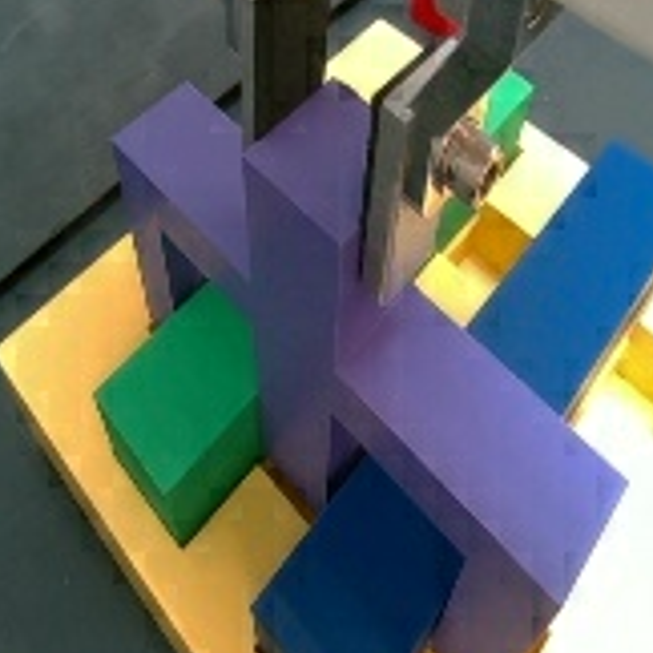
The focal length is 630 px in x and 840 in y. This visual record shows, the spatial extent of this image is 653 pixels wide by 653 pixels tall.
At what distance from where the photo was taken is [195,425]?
19.1 cm

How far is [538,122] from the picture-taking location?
15.34 inches

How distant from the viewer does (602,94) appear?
1.327 feet

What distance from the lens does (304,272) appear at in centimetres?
14.3

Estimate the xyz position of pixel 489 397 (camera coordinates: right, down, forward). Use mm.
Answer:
(39, 13, 153)

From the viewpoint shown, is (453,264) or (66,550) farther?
(453,264)

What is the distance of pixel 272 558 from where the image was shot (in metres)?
0.202

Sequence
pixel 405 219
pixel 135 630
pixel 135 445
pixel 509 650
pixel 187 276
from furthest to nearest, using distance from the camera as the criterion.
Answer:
1. pixel 135 630
2. pixel 187 276
3. pixel 135 445
4. pixel 509 650
5. pixel 405 219

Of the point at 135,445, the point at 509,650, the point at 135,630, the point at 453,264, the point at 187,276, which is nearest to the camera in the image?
the point at 509,650

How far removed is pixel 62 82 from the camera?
1.062ft

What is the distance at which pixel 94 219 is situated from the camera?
0.342 m

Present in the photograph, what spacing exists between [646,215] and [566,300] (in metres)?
0.048

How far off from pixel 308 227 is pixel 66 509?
18.4cm

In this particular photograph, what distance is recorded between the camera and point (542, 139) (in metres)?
0.299

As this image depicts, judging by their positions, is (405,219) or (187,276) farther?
(187,276)

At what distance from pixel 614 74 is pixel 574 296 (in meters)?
0.246

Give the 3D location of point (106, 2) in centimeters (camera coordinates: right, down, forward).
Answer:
(-11.9, -13.2, 33.6)

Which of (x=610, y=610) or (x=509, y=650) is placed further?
(x=610, y=610)

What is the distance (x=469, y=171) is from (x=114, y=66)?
0.282 metres

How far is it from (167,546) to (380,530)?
74mm

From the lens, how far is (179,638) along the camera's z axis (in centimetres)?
19.7

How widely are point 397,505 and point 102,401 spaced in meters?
0.093

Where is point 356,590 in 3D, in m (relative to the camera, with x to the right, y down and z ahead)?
(0.008, 0.051, 0.163)
